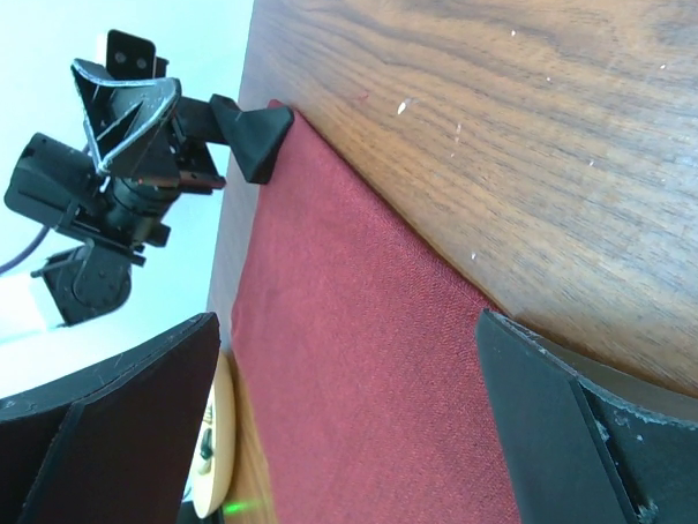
1. Does the camera see point column 564, row 476 at a greater distance than point column 583, row 212?
no
2. Does the camera see point column 85, row 55 at a greater distance than point column 211, row 204?
no
3. Does the camera see point column 648, row 441 at a greater distance than point column 165, row 514?
no
4. i need the depth for point column 267, row 45
Reply in plain English.
About 45.0 cm.
5. How far apart, point to point, are point column 267, row 45 and point column 85, row 55? Reply in plain English.
About 21.6 cm.
